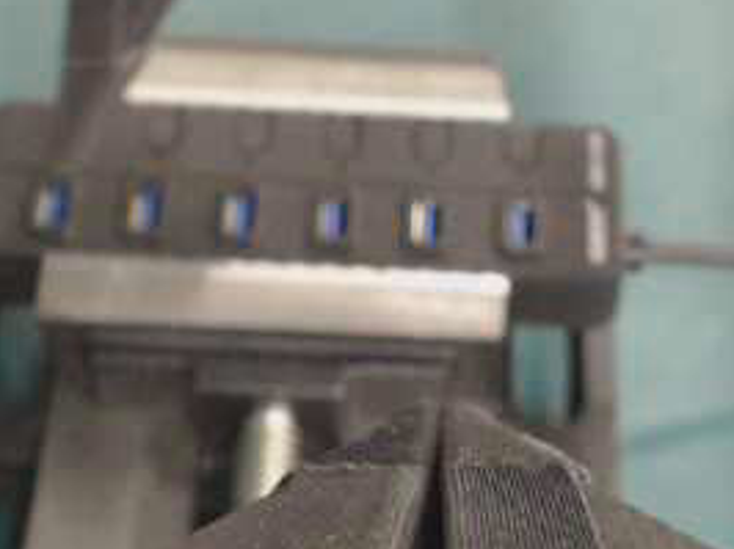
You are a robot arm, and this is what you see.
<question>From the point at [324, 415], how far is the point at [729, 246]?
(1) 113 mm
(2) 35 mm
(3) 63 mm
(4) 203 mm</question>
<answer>1</answer>
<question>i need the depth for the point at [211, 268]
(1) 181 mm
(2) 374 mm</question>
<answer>2</answer>
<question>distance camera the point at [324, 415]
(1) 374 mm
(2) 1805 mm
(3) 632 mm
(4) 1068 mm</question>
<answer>1</answer>
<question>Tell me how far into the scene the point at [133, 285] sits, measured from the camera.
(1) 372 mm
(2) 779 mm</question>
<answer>1</answer>
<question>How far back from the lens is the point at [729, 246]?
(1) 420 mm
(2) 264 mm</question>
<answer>1</answer>
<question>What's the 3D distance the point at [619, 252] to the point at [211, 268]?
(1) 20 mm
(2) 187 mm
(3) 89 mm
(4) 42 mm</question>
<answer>3</answer>
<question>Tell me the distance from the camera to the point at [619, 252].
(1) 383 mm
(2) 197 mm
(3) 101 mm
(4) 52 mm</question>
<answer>1</answer>
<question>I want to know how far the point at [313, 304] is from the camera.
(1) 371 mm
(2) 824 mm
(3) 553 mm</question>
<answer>1</answer>
